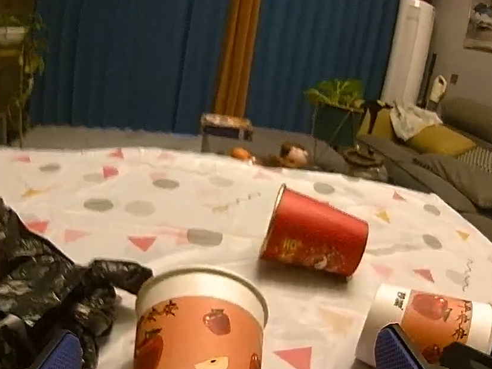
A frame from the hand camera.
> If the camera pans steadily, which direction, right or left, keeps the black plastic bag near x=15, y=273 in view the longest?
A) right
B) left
B
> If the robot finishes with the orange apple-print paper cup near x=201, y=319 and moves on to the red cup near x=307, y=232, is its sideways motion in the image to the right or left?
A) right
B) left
A
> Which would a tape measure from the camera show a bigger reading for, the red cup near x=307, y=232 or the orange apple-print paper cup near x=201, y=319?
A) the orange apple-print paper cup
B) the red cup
B
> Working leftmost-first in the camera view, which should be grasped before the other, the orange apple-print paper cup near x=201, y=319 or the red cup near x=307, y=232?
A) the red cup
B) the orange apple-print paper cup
B
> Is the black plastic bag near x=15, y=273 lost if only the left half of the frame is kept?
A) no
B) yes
A
